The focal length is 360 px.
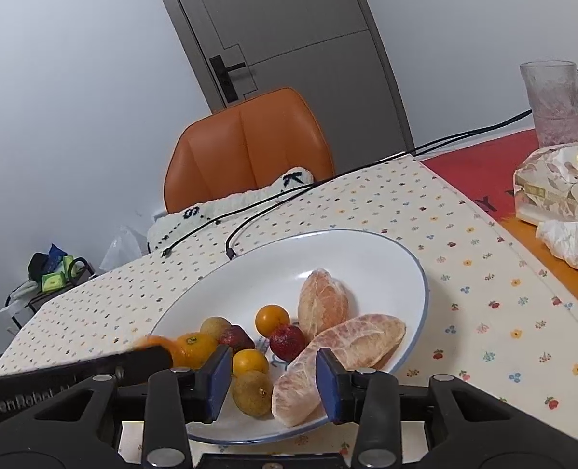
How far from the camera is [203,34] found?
1.444 meters

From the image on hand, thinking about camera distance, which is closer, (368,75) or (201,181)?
(201,181)

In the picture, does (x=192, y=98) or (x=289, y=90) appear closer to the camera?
(x=289, y=90)

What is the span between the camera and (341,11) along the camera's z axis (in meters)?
1.449

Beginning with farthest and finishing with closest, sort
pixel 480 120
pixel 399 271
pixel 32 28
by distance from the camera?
1. pixel 32 28
2. pixel 480 120
3. pixel 399 271

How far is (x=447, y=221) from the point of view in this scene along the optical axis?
32.2cm

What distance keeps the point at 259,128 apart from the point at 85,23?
1.301m

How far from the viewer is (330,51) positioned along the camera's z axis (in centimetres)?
152.4

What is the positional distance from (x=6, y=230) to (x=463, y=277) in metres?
2.322

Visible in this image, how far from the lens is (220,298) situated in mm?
303

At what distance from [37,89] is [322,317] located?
1962mm

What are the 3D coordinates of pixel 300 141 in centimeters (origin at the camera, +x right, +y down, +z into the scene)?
(2.7, -21.0, 79.6)

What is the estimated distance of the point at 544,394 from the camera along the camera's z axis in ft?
0.458

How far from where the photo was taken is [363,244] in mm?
276

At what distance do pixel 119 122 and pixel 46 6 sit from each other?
2.722 ft

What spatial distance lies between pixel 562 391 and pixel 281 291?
228 millimetres

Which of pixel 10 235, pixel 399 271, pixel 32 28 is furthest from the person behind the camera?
pixel 10 235

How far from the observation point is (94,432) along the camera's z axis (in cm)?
5.6

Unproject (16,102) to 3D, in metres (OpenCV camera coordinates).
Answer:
(-1.434, -0.757, 1.432)

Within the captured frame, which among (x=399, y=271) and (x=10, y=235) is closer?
(x=399, y=271)

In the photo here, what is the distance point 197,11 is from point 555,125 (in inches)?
61.88

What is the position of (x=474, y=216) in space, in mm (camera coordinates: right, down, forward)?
(175, -20, 309)

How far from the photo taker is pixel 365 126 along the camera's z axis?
65.99 inches
